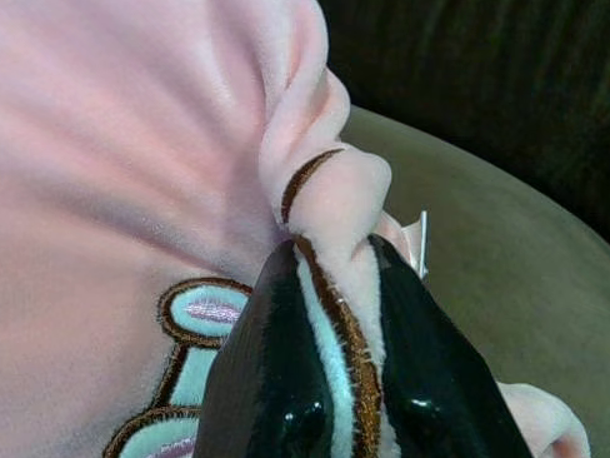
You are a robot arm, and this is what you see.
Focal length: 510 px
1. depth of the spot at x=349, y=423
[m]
Estimated at 0.063 m.
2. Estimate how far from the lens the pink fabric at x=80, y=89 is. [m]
About 0.116 m.
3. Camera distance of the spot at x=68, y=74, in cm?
It's 11.6 cm away.
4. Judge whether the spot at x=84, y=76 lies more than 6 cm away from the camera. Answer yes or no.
yes
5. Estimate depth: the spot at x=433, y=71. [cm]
52.8 cm, roughly.
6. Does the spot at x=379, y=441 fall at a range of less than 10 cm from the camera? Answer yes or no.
yes
